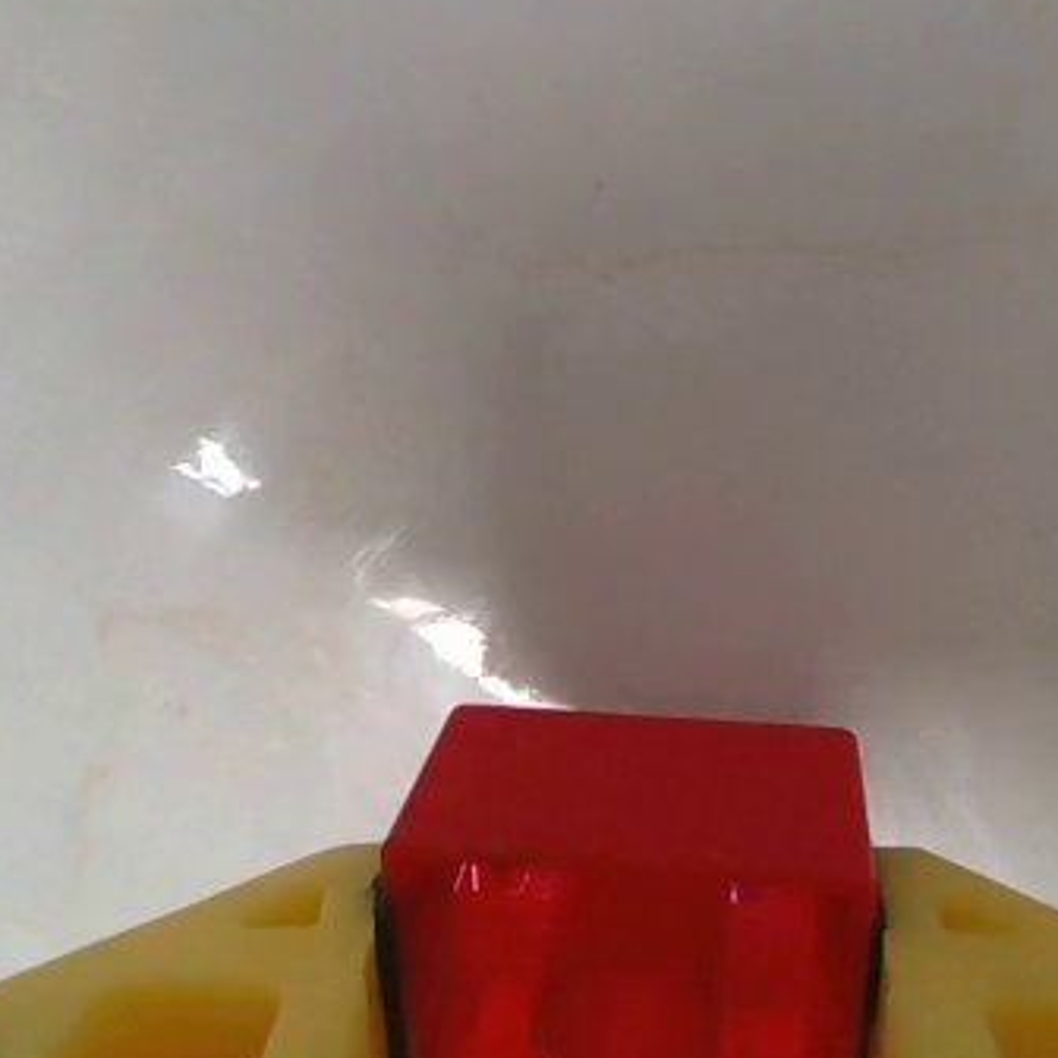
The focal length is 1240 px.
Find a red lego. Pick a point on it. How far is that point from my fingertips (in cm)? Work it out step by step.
Where the fingertips would meet: at (629, 918), depth ≈ 9.4 cm
Red lego: at (625, 980), depth ≈ 8.1 cm
Ahead = object depth − fingertip depth = 8.1 − 9.4 = -1.3 cm
Right of the fingertips ≈ 0.0 cm
Down from the fingertips ≈ -0.1 cm
Total distance = √(ahead² + right² + down²) = √((-1.3)² + 0.0² + (-0.1)²) = 1.3 cm
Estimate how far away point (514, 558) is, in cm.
11.7
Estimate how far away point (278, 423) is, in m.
0.118
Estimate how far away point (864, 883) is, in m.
0.078
